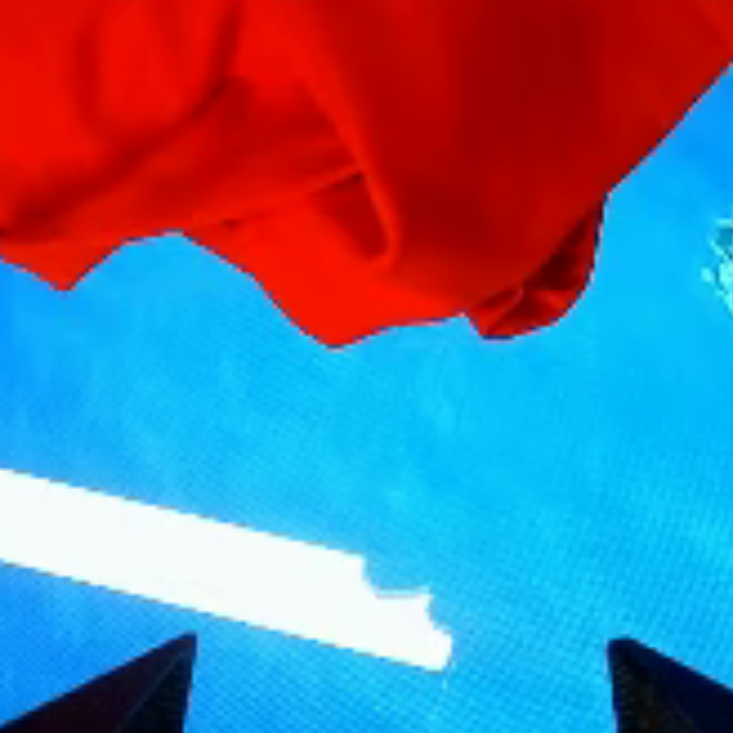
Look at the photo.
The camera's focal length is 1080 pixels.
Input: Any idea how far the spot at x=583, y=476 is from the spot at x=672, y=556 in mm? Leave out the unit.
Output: 37
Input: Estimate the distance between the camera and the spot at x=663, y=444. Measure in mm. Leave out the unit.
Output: 328
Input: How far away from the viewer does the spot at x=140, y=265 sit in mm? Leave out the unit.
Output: 347
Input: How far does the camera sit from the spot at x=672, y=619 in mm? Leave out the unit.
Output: 331
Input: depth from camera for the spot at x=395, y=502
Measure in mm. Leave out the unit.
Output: 341
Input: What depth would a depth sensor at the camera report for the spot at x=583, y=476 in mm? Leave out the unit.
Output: 332
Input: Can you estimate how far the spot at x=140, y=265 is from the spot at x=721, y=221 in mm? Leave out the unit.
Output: 181
